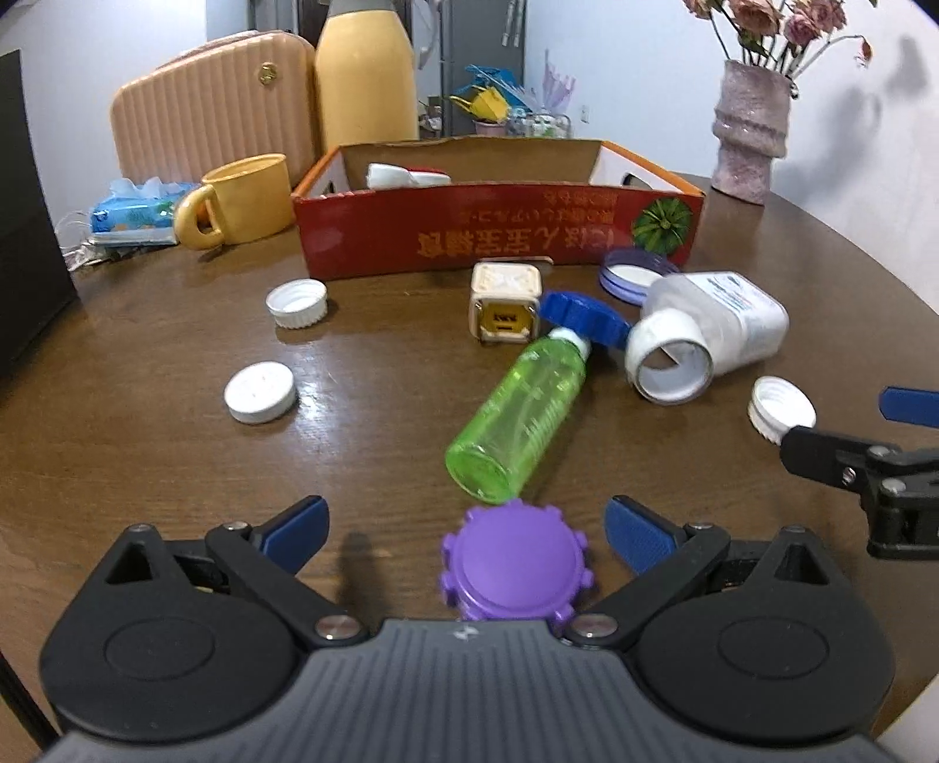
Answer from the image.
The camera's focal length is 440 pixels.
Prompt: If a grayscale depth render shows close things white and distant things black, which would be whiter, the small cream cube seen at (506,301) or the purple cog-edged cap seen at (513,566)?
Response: The purple cog-edged cap.

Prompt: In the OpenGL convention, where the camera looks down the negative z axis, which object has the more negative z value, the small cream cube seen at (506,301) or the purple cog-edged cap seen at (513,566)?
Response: The small cream cube.

